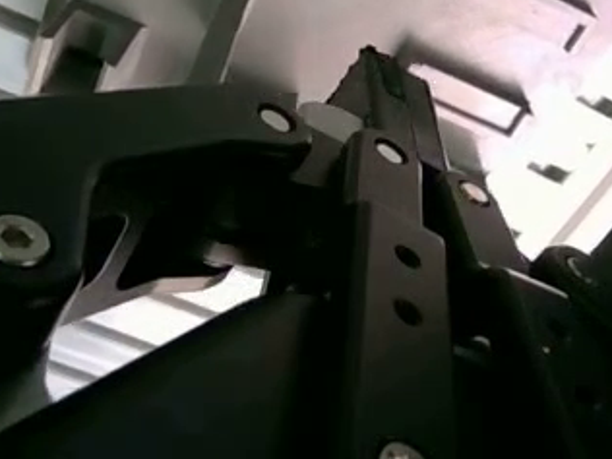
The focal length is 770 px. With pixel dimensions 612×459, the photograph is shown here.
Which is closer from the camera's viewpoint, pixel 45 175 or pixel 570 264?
pixel 45 175

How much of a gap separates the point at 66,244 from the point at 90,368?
0.392 m

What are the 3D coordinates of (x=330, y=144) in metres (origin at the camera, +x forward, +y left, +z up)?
(0.130, -0.004, 0.015)

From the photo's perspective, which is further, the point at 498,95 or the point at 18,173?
the point at 498,95

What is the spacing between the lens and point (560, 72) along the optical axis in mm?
314

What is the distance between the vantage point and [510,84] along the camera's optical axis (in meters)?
0.317

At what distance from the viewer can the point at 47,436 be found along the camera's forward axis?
0.065 metres

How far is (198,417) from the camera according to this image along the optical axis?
73mm

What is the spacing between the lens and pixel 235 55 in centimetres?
31.5

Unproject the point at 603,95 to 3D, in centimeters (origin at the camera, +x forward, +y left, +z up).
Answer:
(32.6, -13.0, 5.8)

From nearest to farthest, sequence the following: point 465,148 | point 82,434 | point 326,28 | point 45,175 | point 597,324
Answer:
1. point 82,434
2. point 45,175
3. point 597,324
4. point 326,28
5. point 465,148

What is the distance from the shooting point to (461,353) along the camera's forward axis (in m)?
0.098

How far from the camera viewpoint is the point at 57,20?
0.287 meters

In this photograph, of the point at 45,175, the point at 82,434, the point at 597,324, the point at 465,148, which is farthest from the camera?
the point at 465,148

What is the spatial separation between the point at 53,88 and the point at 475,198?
0.702 ft

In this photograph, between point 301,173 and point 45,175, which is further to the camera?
point 301,173

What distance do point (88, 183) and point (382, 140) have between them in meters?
0.055

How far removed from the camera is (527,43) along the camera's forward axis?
30.6 cm

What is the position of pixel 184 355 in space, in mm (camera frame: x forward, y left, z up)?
(78, 12, -12)

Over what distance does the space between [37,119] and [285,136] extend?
0.037 m

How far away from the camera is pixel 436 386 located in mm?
80

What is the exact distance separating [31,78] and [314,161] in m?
0.197
